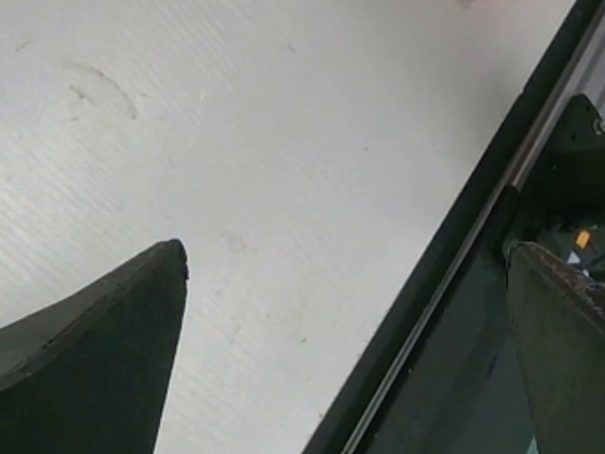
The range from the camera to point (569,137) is 59.9cm.
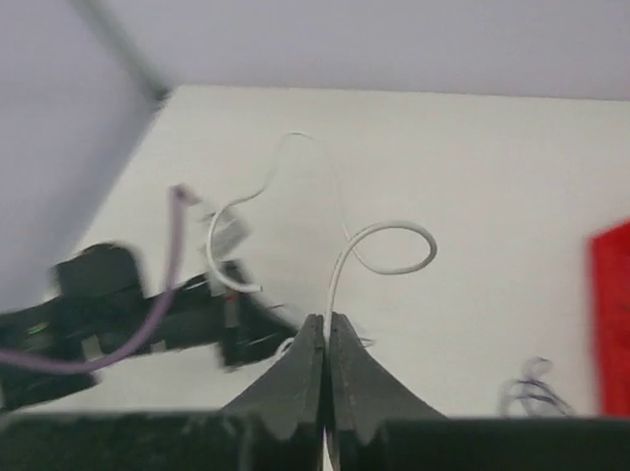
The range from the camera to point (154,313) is 41.6cm.
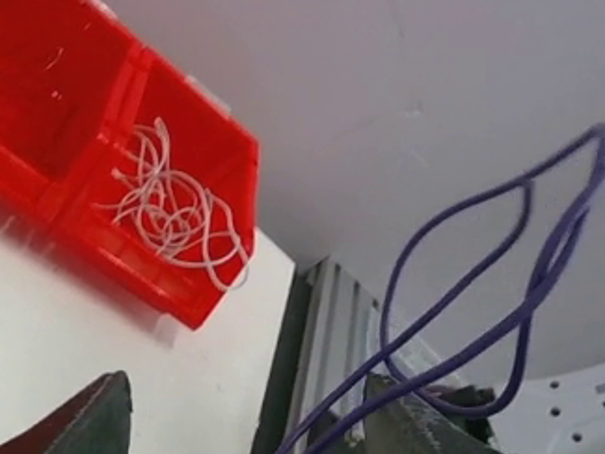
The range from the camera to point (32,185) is 42.5cm.
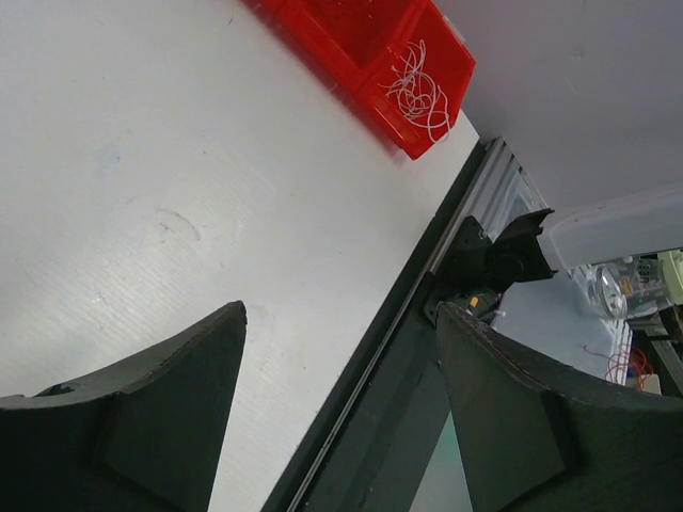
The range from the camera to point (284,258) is 43.5cm.
